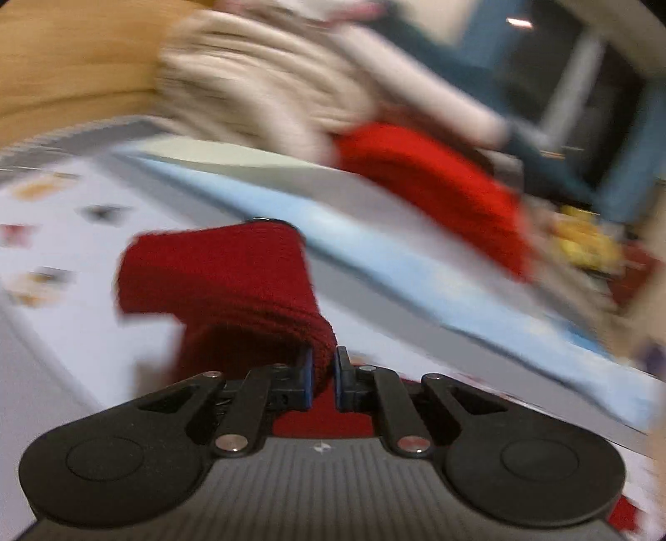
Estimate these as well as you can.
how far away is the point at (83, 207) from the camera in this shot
approx. 394mm
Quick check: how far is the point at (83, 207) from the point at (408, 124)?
approx. 713mm
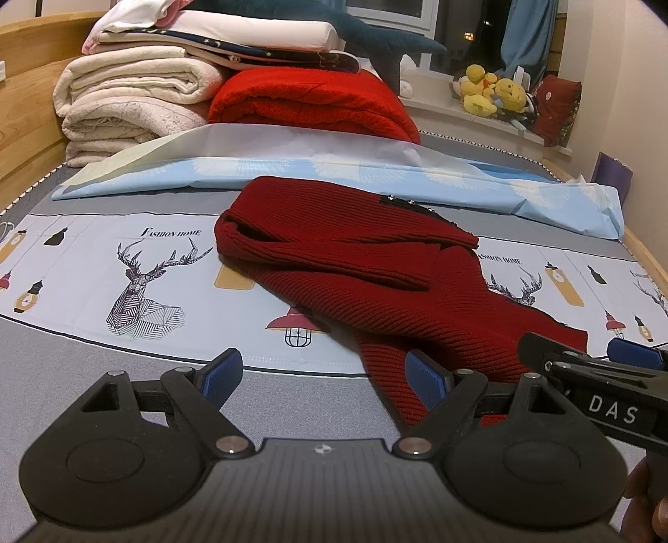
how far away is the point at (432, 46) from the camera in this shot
approx. 670mm
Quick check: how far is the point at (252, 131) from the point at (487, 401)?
approx. 768mm
